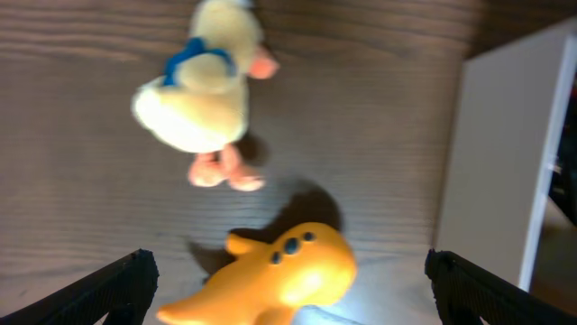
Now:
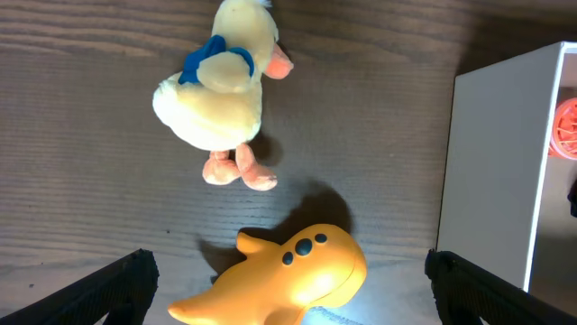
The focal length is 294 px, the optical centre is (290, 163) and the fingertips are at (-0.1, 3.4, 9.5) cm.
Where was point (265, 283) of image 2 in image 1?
[254, 284]
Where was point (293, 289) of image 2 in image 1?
[282, 288]
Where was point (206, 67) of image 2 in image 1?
[183, 69]
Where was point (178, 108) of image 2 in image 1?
[161, 111]
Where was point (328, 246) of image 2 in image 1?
[316, 244]
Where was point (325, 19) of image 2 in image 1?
[308, 18]
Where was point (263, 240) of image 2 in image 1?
[253, 240]
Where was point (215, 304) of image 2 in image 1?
[205, 306]
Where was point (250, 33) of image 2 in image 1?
[230, 34]
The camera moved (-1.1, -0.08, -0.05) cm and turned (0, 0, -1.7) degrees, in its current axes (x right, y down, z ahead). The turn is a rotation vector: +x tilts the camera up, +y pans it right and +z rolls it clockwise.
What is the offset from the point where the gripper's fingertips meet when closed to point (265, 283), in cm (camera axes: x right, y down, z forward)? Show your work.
Match in image 1: (254, 284)
Lens distortion: small
With the camera's turn undone = (254, 284) rotated by (0, 0, 1.7) degrees = (250, 283)
Disparity in x = 250 - 265 = -15 px
Pixels from centre = 250 - 290 = -40 px
Depth = (focal length × move right - pixels from centre × move ahead) / disparity = (294 × (-1.1) - (-40) × (-0.05)) / (-15) = (-323.4 - 2) / (-15) = -325.4 / (-15) = 21.7 cm
Right of the camera = (x - centre x) × depth / focal length = (265 - 290) × 21.7 / 294 = -1.8 cm
Down from the camera = (y - centre y) × depth / focal length = (283 - 163) × 21.7 / 294 = 8.9 cm
From the fingertips = (right, down, depth) - fingertips = (-1.8, 8.9, 21.7) - (-0.1, 3.4, 9.5) = (-1.7, 5.5, 12.2) cm
Is that point where the fingertips would close? no
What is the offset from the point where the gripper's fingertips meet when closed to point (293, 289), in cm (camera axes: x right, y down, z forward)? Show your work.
Match in image 1: (282, 288)
Lens distortion: small
With the camera's turn undone = (282, 288) rotated by (0, 0, 1.7) degrees = (278, 288)
Disparity in x = 278 - 293 = -15 px
Pixels from centre = 278 - 290 = -12 px
Depth = (focal length × move right - pixels from centre × move ahead) / disparity = (294 × (-1.1) - (-12) × (-0.05)) / (-15) = (-323.4 - 0.6) / (-15) = -324 / (-15) = 21.6 cm
Right of the camera = (x - centre x) × depth / focal length = (293 - 290) × 21.6 / 294 = 0.2 cm
Down from the camera = (y - centre y) × depth / focal length = (289 - 163) × 21.6 / 294 = 9.3 cm
From the fingertips = (right, down, depth) - fingertips = (0.2, 9.3, 21.6) - (-0.1, 3.4, 9.5) = (0.3, 5.9, 12.1) cm
Is that point where the fingertips would close? no
